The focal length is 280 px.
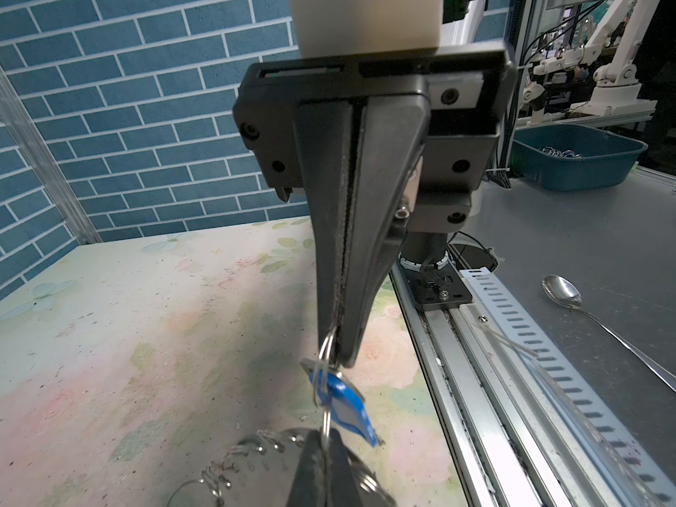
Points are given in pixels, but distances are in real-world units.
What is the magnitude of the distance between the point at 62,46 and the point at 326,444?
2.695 feet

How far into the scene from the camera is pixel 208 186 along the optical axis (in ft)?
2.25

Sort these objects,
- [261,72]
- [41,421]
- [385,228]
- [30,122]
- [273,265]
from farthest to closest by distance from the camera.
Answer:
[30,122]
[273,265]
[41,421]
[261,72]
[385,228]

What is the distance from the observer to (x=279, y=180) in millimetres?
147

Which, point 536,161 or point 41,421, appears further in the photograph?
point 536,161

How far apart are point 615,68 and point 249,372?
1.33 metres

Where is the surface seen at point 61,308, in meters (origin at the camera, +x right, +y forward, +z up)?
(-0.473, 0.449, -0.086)

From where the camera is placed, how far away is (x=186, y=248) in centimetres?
59.0

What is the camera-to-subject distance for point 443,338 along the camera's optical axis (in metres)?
0.33

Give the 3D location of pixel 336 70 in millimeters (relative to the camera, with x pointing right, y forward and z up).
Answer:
(-1, 112, 63)

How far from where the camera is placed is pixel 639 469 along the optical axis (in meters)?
0.21

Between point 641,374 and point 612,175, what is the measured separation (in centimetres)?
45.5

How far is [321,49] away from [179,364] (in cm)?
34.4

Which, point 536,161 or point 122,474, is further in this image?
point 536,161

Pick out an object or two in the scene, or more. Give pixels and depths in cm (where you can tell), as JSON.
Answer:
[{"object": "spoon", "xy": [611, 334], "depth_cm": 31.0}, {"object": "keyring", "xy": [261, 449]}, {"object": "blue tub", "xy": [571, 153]}, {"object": "metal rail", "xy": [466, 373], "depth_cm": 28.7}, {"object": "keys", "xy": [347, 408]}]

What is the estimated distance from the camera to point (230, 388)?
291 millimetres

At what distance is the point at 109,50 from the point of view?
0.56 metres

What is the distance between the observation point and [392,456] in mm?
226
